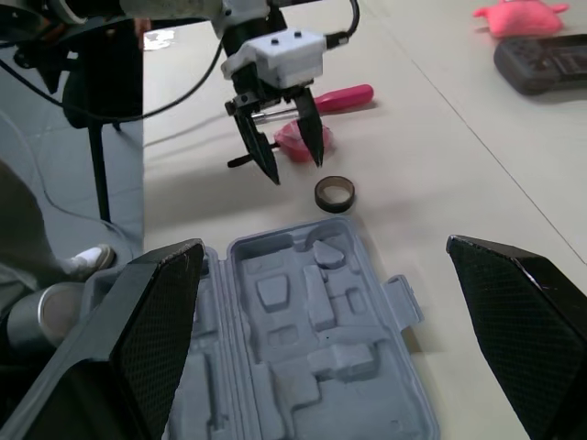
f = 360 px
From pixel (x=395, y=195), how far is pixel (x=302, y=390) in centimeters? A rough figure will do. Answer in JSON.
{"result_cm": 21}
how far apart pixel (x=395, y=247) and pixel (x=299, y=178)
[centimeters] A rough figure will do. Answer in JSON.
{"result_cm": 13}
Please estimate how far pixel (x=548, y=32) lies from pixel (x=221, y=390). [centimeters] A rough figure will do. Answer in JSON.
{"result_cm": 62}
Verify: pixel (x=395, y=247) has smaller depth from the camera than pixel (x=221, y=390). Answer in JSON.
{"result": false}
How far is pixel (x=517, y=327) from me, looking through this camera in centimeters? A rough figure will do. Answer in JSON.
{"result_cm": 7}
